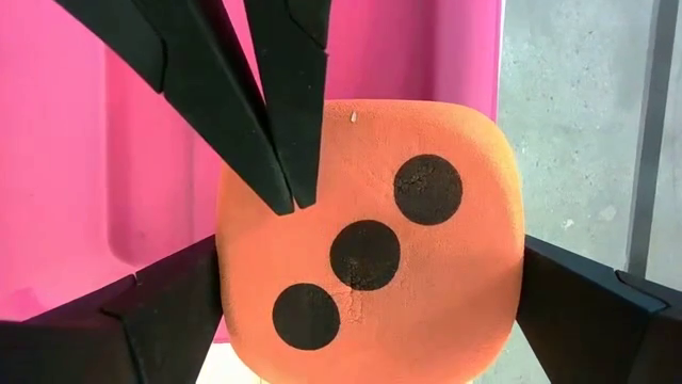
The straight-line distance between the gripper tips and the orange die is 2.6 centimetres.
